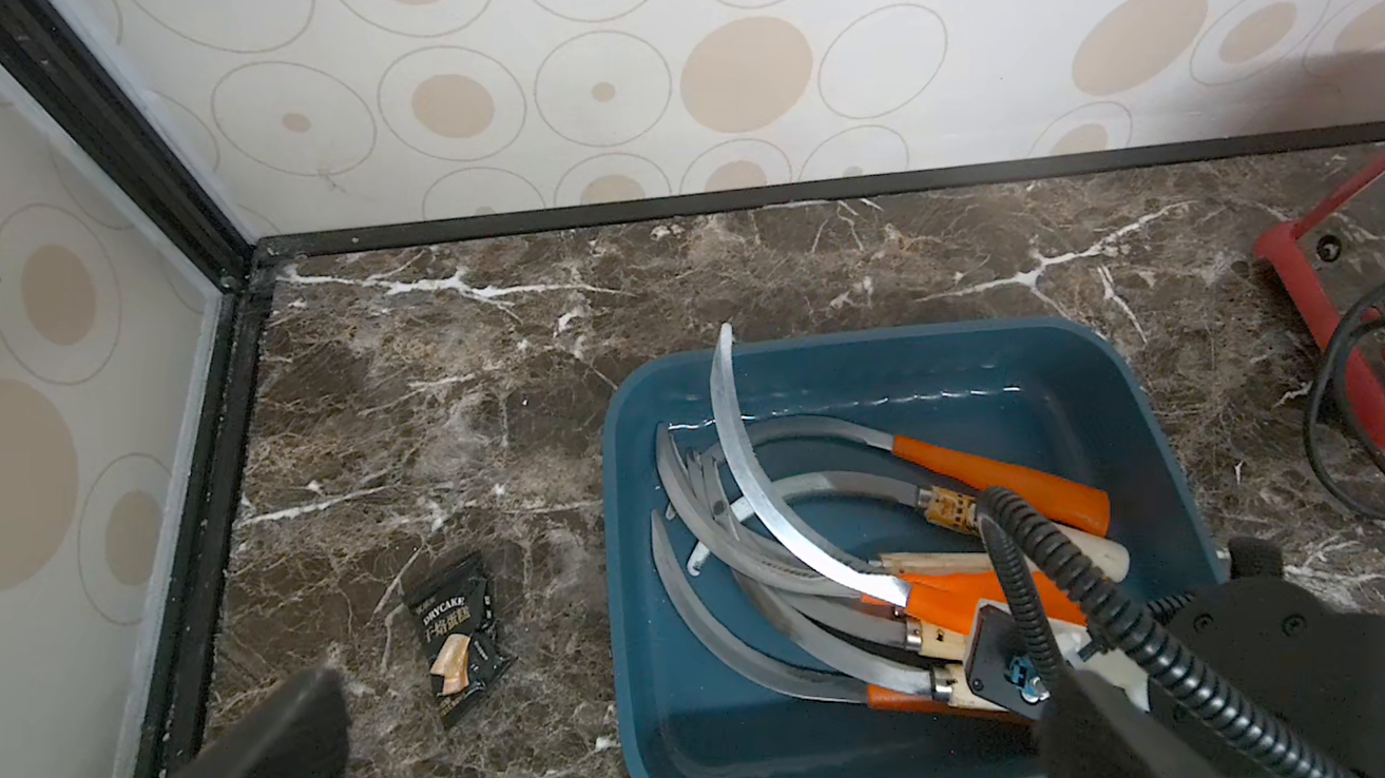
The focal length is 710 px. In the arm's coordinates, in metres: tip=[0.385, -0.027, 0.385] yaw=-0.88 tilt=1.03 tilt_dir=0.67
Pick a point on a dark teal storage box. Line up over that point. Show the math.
Dark teal storage box: pixel (750, 761)
Spot straight below the gripper: (675, 761)
Error right in the picture: about 0.043 m
Error up in the picture: about 0.000 m
Picture right, in the arm's axes = (cos(yaw), sin(yaw)) = (cos(-0.88), sin(-0.88)) = (0.637, -0.771)
Picture up, in the arm's axes = (-sin(yaw), cos(yaw)) = (0.771, 0.637)
Move = error right * picture right + error up * picture up = 0.043 * (0.637, -0.771) + 0.000 * (0.771, 0.637) = (0.027, -0.033) m
New position = tip + move = (0.385, -0.027) + (0.027, -0.033) = (0.412, -0.060) m
Length of the move = sqrt(0.027^2 + (-0.033)^2) = 0.043 m
Already lined up (within 0.02 m)? 0.043 >= 0.02, so no
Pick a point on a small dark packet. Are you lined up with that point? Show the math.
Small dark packet: pixel (455, 603)
Spot straight below the gripper: (675, 761)
Error right in the picture: about -0.136 m
Error up in the picture: about 0.077 m
Picture right, in the arm's axes = (cos(yaw), sin(yaw)) = (cos(-0.88), sin(-0.88)) = (0.637, -0.771)
Picture up, in the arm's axes = (-sin(yaw), cos(yaw)) = (0.771, 0.637)
Move = error right * picture right + error up * picture up = -0.136 * (0.637, -0.771) + 0.077 * (0.771, 0.637) = (-0.027, 0.154) m
New position = tip + move = (0.385, -0.027) + (-0.027, 0.154) = (0.358, 0.127) m
Length of the move = sqrt((-0.027)^2 + 0.154^2) = 0.156 m
Lined up (within 0.02 m)? 0.156 >= 0.02, so no
